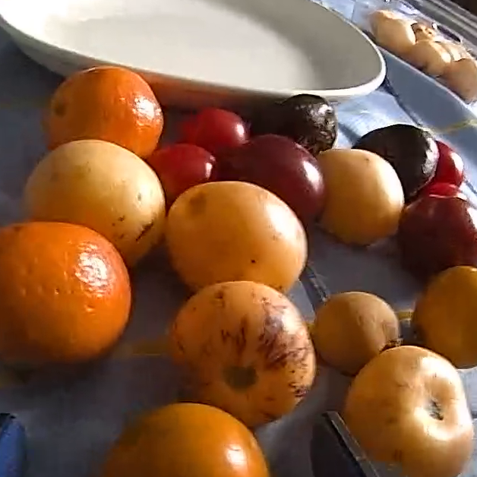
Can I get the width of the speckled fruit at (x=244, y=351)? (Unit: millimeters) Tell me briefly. The real width of the speckled fruit at (x=244, y=351) is roughly 34 millimeters.
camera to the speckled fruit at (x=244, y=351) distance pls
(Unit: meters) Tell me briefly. The speckled fruit at (x=244, y=351) appears at a camera distance of 0.115 meters.
